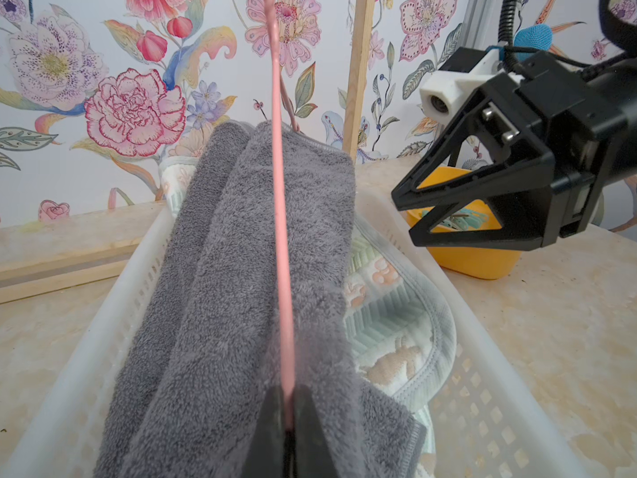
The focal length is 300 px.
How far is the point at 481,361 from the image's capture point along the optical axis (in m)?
0.199

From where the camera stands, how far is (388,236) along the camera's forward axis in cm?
32.9

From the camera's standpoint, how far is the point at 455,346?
0.213 metres

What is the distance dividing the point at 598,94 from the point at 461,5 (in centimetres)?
73.8

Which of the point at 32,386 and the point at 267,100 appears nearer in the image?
the point at 32,386

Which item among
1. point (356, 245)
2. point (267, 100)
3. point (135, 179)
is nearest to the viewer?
point (356, 245)

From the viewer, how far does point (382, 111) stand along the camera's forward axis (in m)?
0.745

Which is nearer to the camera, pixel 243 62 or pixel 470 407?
pixel 470 407

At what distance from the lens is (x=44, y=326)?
12.00 inches

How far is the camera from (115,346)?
0.628 ft

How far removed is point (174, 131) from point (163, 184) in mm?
249

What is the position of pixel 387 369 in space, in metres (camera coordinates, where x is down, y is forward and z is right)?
(0.085, 0.215, 0.047)

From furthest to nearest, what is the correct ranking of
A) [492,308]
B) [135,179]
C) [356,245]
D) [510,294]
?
[135,179] > [510,294] > [492,308] > [356,245]

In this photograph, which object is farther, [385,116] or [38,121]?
[385,116]

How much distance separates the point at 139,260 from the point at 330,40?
55.3 cm

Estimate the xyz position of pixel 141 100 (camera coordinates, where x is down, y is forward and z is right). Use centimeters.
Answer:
(-21.6, 46.9, -29.7)

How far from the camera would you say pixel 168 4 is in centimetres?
43.5

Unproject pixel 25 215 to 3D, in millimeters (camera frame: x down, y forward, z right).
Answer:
(-36, 452, -490)

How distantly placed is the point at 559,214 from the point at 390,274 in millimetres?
116

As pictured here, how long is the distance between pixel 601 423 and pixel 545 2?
0.723 meters

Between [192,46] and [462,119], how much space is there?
0.472m

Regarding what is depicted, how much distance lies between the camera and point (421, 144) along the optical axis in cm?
86.7

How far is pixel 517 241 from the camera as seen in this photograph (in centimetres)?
21.5
